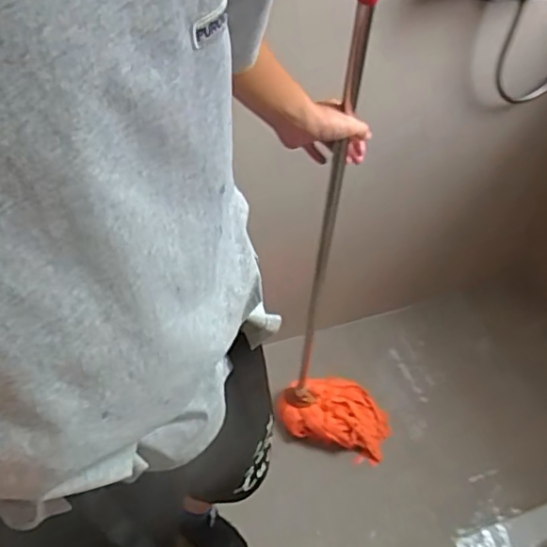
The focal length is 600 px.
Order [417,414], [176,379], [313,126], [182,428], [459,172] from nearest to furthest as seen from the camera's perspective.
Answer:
[176,379]
[182,428]
[313,126]
[459,172]
[417,414]

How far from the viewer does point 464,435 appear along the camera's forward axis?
1.931 m

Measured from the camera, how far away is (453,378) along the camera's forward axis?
2015mm

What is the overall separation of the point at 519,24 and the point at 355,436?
1058 mm

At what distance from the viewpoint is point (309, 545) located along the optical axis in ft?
4.631

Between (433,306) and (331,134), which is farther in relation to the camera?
(433,306)

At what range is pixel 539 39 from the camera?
1.327m

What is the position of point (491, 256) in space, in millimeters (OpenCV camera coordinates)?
(783, -60, 2080)

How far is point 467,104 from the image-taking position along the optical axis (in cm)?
145.3

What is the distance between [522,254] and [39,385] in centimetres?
209.9

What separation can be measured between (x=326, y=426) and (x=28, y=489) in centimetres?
127.1

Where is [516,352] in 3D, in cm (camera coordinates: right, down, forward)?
(85.3, 27.8, 203.5)

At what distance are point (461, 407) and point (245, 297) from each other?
167.5 centimetres

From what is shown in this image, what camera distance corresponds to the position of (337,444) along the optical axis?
1.530 metres

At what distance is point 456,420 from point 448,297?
431 mm

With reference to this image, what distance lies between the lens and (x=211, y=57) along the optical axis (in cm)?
31.7

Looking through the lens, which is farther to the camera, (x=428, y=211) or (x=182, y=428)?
(x=428, y=211)

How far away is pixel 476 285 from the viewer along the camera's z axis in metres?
2.118

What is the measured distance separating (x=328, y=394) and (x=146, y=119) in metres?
1.388

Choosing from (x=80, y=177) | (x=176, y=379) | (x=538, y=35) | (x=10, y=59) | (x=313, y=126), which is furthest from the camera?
(x=538, y=35)

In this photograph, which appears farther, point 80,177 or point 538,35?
point 538,35

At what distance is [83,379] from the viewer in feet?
1.074

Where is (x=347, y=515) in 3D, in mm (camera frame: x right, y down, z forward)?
(187, 600, 1469)
